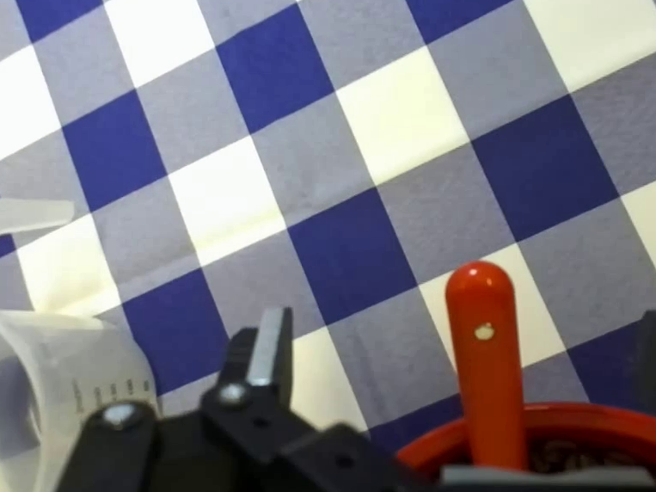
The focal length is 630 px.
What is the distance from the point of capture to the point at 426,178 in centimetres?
25.1

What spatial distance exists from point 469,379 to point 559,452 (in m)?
0.06

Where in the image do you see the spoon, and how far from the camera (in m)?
(489, 372), 0.162 m

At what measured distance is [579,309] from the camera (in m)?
0.23

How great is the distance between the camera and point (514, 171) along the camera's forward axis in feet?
0.80

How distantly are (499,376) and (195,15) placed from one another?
0.21 meters

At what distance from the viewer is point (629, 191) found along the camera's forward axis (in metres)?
0.23

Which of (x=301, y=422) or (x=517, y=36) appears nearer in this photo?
(x=301, y=422)

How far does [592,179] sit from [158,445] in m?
0.19

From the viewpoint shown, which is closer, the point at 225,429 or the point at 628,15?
the point at 225,429

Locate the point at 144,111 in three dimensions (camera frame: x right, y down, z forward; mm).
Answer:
(-82, -60, 285)

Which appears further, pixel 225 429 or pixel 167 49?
pixel 167 49

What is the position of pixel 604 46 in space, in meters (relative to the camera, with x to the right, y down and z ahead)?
(0.105, -0.076, 0.239)

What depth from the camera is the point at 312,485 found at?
8.8 centimetres

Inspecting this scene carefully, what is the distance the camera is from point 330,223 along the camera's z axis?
0.26m

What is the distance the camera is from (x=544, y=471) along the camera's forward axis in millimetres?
202

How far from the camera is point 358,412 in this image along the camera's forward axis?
25.0cm

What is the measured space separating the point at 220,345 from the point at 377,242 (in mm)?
80
